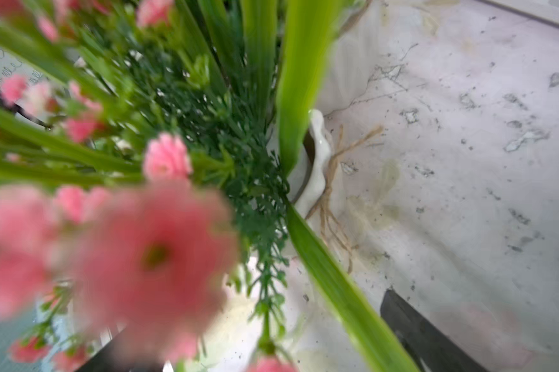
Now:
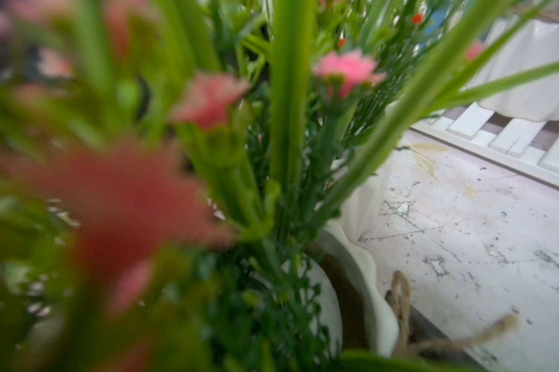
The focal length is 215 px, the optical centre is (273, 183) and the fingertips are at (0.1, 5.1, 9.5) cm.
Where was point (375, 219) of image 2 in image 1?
[364, 85]
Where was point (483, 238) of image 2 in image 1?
[461, 89]
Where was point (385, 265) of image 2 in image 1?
[367, 120]
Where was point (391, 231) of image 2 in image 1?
[378, 93]
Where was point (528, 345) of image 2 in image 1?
[462, 162]
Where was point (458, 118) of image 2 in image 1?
out of view
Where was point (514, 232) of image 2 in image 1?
[494, 80]
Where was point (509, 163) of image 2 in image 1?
[521, 7]
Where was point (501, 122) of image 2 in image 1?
out of view
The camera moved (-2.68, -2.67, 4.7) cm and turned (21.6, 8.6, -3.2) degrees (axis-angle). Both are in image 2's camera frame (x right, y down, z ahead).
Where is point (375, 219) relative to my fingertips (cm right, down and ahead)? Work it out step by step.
Same point in image 1: (364, 85)
Lens distortion: small
Without the rotation = (364, 85) rotated by (-21.6, -8.6, 3.2) degrees = (324, 178)
Parallax in x = 324 - 375 = -51 px
Pixels from centre = 324 - 273 = 51 px
Depth = (focal length * move right - pixels from centre * move ahead) / parallax = (215 * (-2.68) - 51 * 4.7) / (-51) = (-576.2 - 239.7) / (-51) = -815.9 / (-51) = 16.0 cm
Right of the camera = (x - centre x) * depth / focal length = (375 - 273) * 16.0 / 215 = 7.6 cm
Down from the camera = (y - centre y) * depth / focal length = (219 - 183) * 16.0 / 215 = 2.7 cm
Offset = (right, down, depth) - fingertips = (7.6, 2.7, 16.0) - (0.1, 5.1, 9.5) = (7.5, -2.4, 6.5) cm
If I closed now, would that point be between the fingertips? no
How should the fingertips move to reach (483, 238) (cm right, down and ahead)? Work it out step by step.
Same point in image 1: (461, 89)
Lens distortion: small
Without the rotation = (461, 89) rotated by (-21.6, -8.6, 3.2) degrees = (402, 188)
Parallax in x = 402 - 483 = -81 px
Pixels from centre = 402 - 273 = 129 px
Depth = (focal length * move right - pixels from centre * move ahead) / parallax = (215 * (-2.68) - 129 * 4.7) / (-81) = (-576.2 - 606.3) / (-81) = -1182.5 / (-81) = 14.6 cm
Right of the camera ~ 14.3 cm
Down from the camera ~ 3.5 cm
Offset = (right, down, depth) - fingertips = (14.3, 3.5, 14.6) - (0.1, 5.1, 9.5) = (14.2, -1.6, 5.1) cm
If I closed now, would that point be between the fingertips? no
